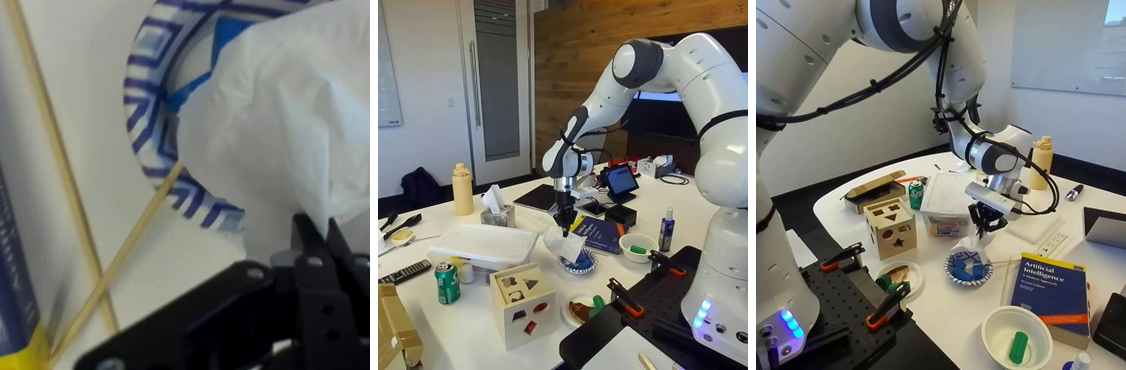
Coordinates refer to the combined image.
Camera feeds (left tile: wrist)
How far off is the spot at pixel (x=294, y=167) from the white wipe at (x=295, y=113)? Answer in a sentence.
A string stretched from the white wipe at (x=295, y=113) to the spot at pixel (x=294, y=167) would measure 19 millimeters.
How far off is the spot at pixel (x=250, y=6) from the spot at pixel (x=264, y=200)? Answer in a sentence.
A string stretched from the spot at pixel (x=264, y=200) to the spot at pixel (x=250, y=6) would measure 135 millimeters.
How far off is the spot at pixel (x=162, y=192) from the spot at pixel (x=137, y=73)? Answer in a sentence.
A string stretched from the spot at pixel (x=137, y=73) to the spot at pixel (x=162, y=192) would measure 62 millimeters.
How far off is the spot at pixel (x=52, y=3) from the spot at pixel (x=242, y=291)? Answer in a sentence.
A string stretched from the spot at pixel (x=242, y=291) to the spot at pixel (x=52, y=3) would measure 210 millimeters.
